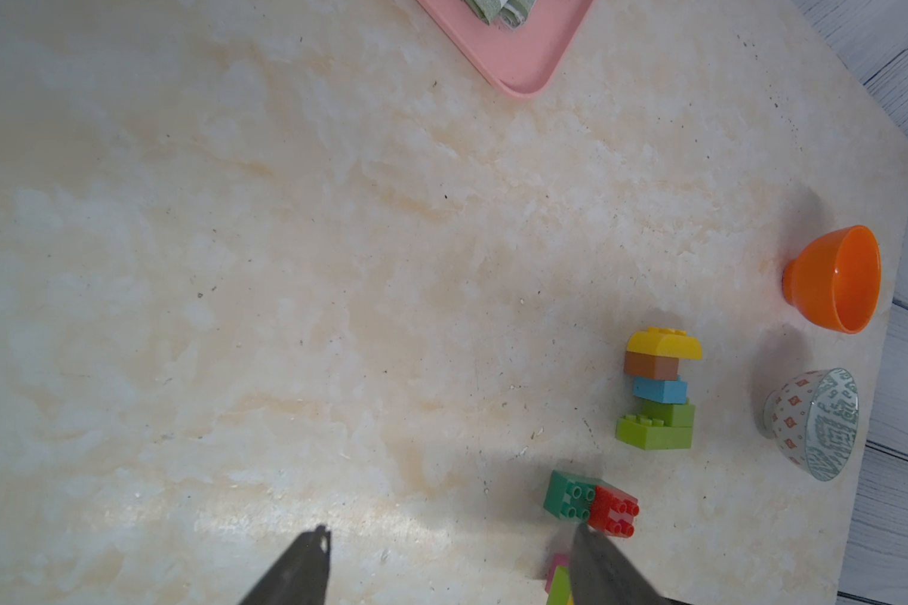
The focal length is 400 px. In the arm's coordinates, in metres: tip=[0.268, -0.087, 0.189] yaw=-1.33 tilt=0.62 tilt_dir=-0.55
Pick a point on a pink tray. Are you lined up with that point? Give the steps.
Pink tray: pixel (516, 58)
Spot straight below the gripper: (314, 391)
Gap right in the picture ≈ 0.144 m
Gap up in the picture ≈ 0.219 m
Picture right, in the arm's axes = (cos(yaw), sin(yaw)) = (cos(-1.33), sin(-1.33)) = (0.238, -0.971)
Picture up, in the arm's axes = (-sin(yaw), cos(yaw)) = (0.971, 0.238)
Move = gap right · picture right + gap up · picture up = 0.144 · (0.238, -0.971) + 0.219 · (0.971, 0.238) = (0.247, -0.088) m
Goal = tip + move = (0.268, -0.087) + (0.247, -0.088) = (0.515, -0.175) m
Length of the move = √(0.247² + (-0.088)²) = 0.262 m
Lined up (within 0.02 m)? 0.262 ≥ 0.02, so no
